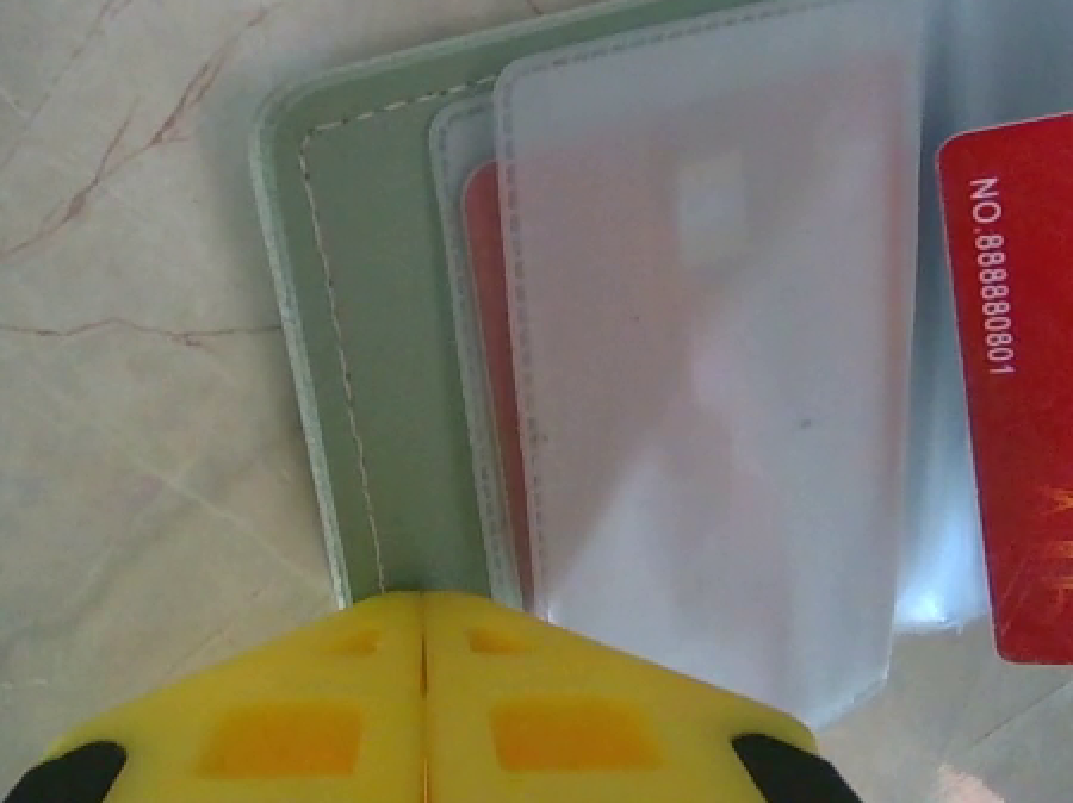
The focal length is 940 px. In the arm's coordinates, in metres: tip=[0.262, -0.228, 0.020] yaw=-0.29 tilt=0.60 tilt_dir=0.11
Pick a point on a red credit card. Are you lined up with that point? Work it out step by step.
Red credit card: at (1067, 210)
Going straight down, the gripper lands at: (401, 620)
Gap right in the image ≈ 0.067 m
Gap up in the image ≈ 0.040 m
Image right, in the arm's axes = (cos(yaw), sin(yaw)) = (cos(-0.29), sin(-0.29)) = (0.958, -0.286)
Image up, in the arm's axes = (-sin(yaw), cos(yaw)) = (0.286, 0.958)
Move = gap right × image right + gap up × image up = 0.067 × (0.958, -0.286) + 0.040 × (0.286, 0.958) = (0.076, 0.019) m
Target = tip + move = (0.262, -0.228) + (0.076, 0.019) = (0.338, -0.209) m
Distance to move = √(0.076² + 0.019²) = 0.078 m
Lined up (within 0.02 m)? 0.078 ≥ 0.02, so no
